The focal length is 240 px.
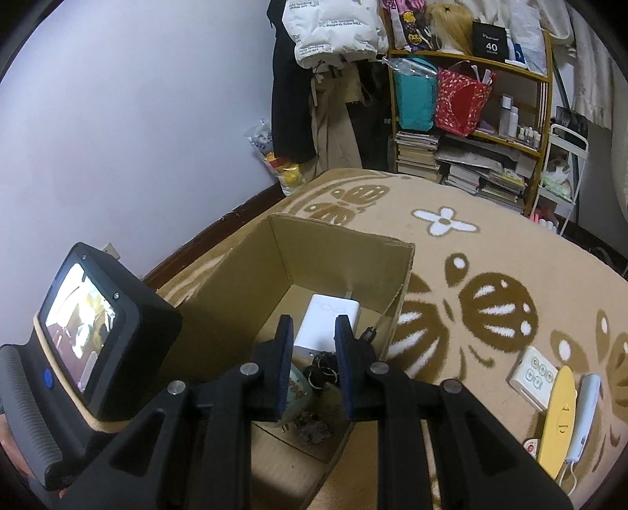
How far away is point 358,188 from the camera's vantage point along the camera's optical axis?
19.29 inches

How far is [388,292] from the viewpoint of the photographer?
22.7cm

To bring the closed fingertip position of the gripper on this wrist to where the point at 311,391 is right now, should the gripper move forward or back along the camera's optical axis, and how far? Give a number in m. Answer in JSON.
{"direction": "forward", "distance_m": 0.043}

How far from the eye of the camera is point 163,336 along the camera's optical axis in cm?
8.2

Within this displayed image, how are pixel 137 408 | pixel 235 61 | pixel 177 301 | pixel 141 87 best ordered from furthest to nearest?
pixel 235 61 > pixel 141 87 > pixel 177 301 > pixel 137 408

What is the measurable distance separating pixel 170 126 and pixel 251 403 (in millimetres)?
1116

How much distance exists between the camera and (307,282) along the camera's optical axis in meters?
0.288

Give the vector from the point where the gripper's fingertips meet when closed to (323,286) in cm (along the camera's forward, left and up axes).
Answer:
(14.9, -0.9, 0.6)

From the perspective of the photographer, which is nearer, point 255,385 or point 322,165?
point 255,385

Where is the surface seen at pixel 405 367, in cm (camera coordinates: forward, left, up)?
(21.3, -9.2, -10.7)

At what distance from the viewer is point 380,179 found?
20.05 inches

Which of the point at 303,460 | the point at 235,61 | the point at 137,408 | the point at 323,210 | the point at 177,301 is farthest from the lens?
the point at 235,61

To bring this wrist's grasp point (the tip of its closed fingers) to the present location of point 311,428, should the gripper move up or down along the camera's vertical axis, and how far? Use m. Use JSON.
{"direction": "down", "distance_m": 0.115}

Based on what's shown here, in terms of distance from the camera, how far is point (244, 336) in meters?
0.244

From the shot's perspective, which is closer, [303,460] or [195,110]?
[303,460]

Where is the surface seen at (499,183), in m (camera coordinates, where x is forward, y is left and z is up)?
(0.791, -0.808, 0.334)

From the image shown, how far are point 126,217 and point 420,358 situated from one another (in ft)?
3.684

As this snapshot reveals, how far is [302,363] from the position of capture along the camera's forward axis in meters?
0.229

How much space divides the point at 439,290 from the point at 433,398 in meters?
0.229

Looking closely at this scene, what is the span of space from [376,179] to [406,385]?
1.670ft

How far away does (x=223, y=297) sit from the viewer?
20.5 centimetres

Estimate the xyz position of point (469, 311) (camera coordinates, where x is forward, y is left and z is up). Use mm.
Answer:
(236, -181, -60)

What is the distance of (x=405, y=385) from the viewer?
66 mm

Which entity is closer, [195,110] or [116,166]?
[116,166]

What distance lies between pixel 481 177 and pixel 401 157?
390 mm

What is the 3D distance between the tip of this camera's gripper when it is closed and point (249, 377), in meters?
0.062

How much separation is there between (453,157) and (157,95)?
4.244 feet
